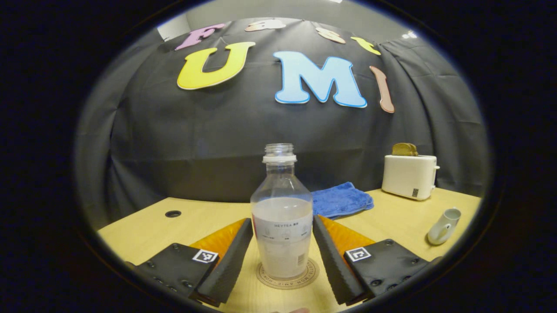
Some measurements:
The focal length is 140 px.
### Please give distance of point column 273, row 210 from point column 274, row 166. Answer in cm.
4.7 centimetres

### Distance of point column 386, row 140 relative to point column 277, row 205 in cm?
74.1 centimetres

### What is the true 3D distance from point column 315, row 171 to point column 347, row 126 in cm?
26.0 centimetres

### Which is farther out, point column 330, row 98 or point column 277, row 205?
point column 330, row 98

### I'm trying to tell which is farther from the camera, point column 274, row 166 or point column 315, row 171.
point column 315, row 171

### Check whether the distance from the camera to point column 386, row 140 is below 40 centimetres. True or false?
false

